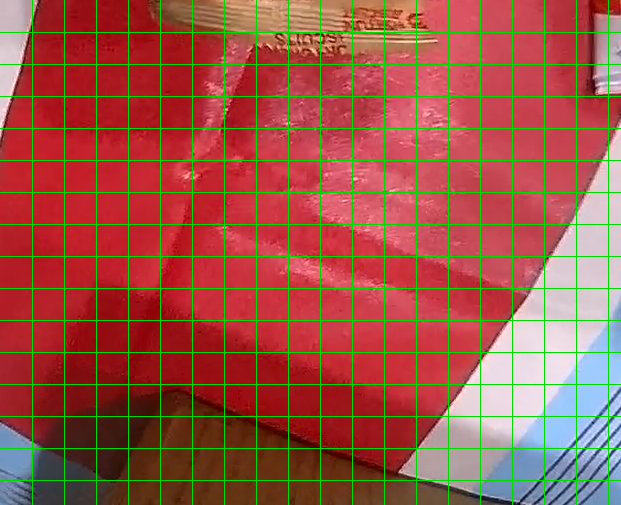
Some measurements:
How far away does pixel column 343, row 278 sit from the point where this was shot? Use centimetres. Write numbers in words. Seventeen centimetres.
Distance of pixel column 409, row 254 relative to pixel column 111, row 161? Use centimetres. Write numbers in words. Nine centimetres.
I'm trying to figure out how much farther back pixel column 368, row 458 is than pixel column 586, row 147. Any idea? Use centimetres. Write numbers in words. Five centimetres.
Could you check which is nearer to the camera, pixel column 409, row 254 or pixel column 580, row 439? Pixel column 409, row 254.
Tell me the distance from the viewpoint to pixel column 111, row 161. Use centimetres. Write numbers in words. Sixteen centimetres.
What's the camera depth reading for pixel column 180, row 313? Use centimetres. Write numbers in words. Eighteen centimetres.
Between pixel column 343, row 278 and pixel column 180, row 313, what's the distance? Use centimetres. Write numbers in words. Five centimetres.
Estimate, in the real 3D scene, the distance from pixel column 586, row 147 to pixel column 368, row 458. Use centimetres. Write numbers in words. Twelve centimetres.
